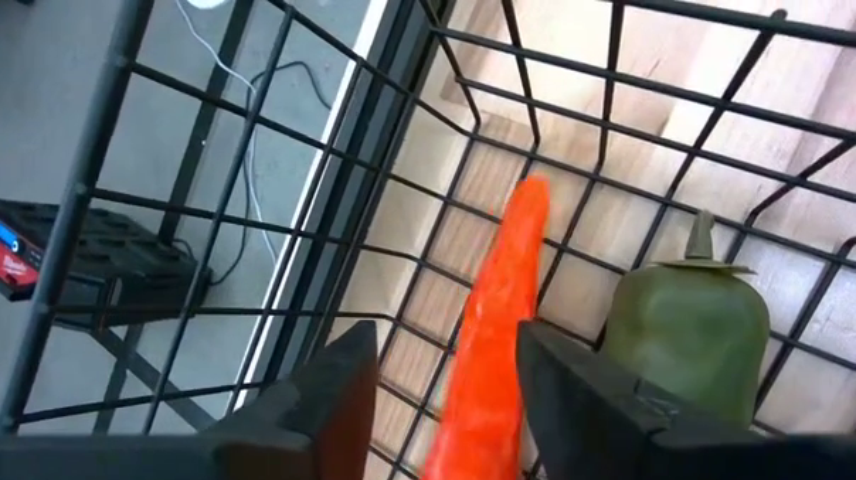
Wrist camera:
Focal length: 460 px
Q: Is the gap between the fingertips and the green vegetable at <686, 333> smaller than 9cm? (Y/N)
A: Y
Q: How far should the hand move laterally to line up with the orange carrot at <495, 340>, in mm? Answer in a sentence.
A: Measured left/right from the fingertips, the orange carrot at <495, 340> sits 18mm to the right.
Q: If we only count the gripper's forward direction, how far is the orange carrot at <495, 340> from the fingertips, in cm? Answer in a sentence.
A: Depth-wise, along the approach, the orange carrot at <495, 340> lies in front of the fingers by 3.4cm.
